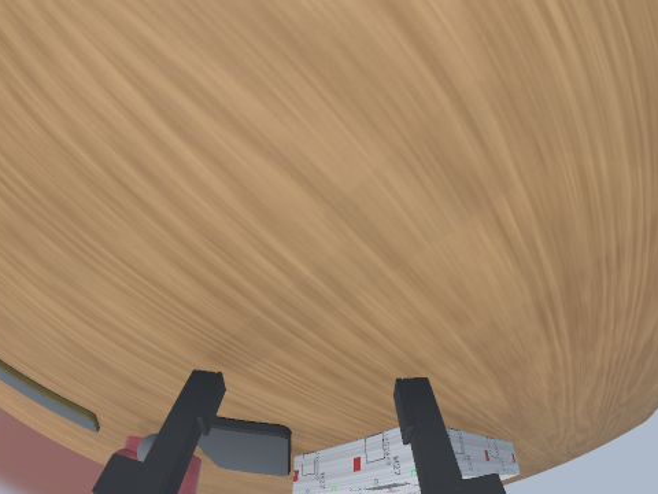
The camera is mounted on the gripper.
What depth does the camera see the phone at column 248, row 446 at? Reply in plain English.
19.1 cm.
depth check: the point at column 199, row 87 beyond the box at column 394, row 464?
no
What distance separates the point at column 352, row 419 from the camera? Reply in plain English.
The point at column 352, row 419 sits about 16.8 cm away.
